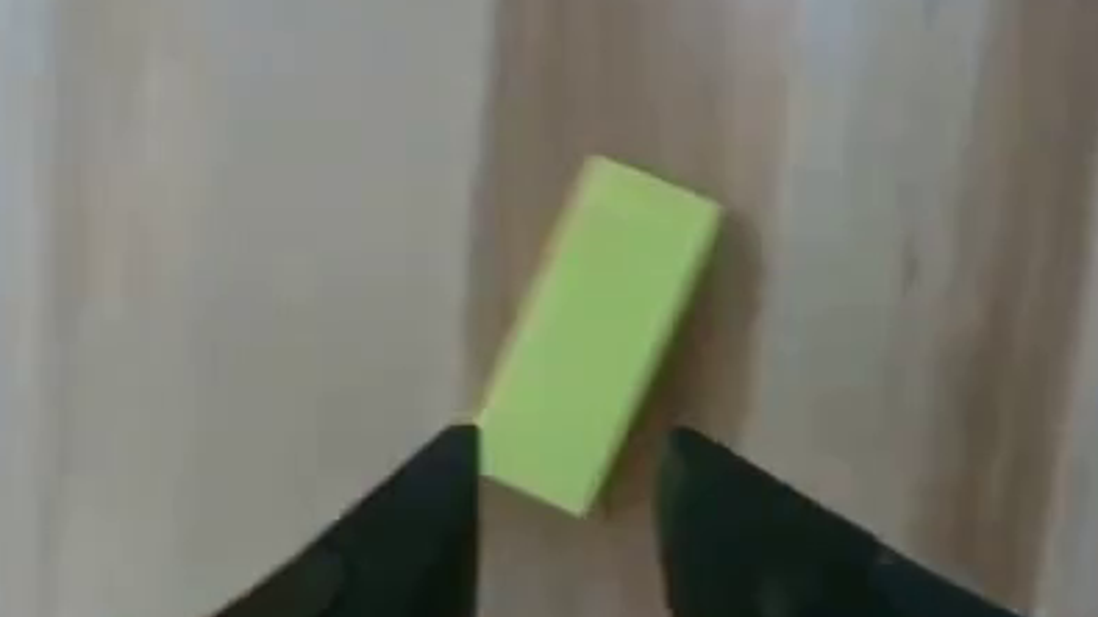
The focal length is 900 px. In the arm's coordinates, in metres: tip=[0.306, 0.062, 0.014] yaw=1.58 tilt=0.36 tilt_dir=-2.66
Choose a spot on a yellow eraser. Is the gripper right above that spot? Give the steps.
Yellow eraser: at (610, 295)
Spot straight below the gripper: (594, 449)
Error right in the picture ≈ 0.002 m
Error up in the picture ≈ 0.021 m
Picture right, in the arm's axes = (cos(yaw), sin(yaw)) = (cos(1.58), sin(1.58)) = (-0.009, 1.000)
Picture up, in the arm's axes = (-sin(yaw), cos(yaw)) = (-1.000, -0.009)
Move = error right × picture right + error up × picture up = 0.002 × (-0.009, 1.000) + 0.021 × (-1.000, -0.009) = (-0.021, 0.002) m
New position = tip + move = (0.306, 0.062) + (-0.021, 0.002) = (0.285, 0.064) m
Distance to move = √((-0.021)² + 0.002²) = 0.021 m
Lined up (within 0.02 m)? 0.021 ≥ 0.02, so no
